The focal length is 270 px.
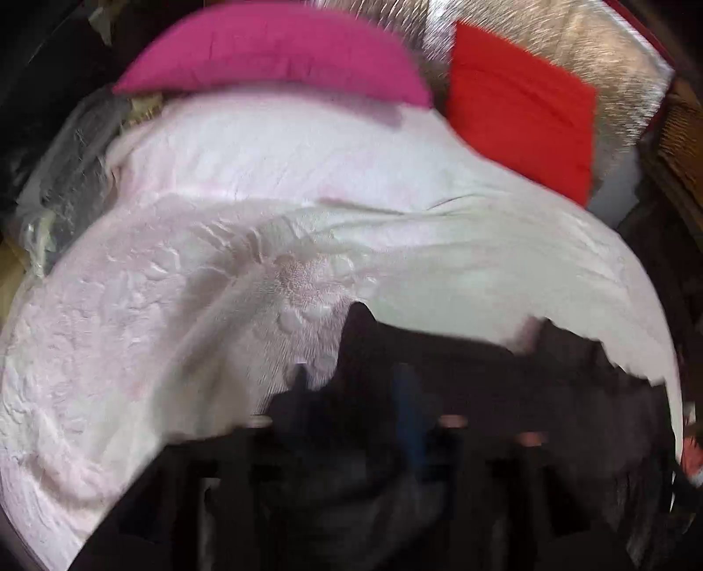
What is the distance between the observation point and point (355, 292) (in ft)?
0.69

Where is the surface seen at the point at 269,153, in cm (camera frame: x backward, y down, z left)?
(-27.1, -17.3, 9.4)

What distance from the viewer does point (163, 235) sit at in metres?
0.23

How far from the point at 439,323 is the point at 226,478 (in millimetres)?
186

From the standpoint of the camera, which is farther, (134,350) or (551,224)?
(551,224)

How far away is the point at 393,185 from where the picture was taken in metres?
0.28

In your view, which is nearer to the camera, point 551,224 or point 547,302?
point 547,302

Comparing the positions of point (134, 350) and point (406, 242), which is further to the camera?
point (406, 242)

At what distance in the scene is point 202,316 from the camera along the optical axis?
0.599 feet

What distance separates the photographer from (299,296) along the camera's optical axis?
204 mm

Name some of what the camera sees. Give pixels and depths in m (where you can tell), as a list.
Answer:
- bedspread [264,176]: 0.278 m
- magenta pillow [273,48]
- red pillow [523,106]: 0.366 m

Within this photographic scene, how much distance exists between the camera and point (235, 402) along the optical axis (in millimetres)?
154

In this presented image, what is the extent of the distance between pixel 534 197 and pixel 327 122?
331 mm

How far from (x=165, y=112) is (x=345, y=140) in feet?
0.92

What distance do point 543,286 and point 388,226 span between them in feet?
0.60

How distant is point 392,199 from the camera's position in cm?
28.4

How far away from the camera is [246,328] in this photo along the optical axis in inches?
7.22

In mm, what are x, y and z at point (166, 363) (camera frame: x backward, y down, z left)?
(-157, 44, 131)
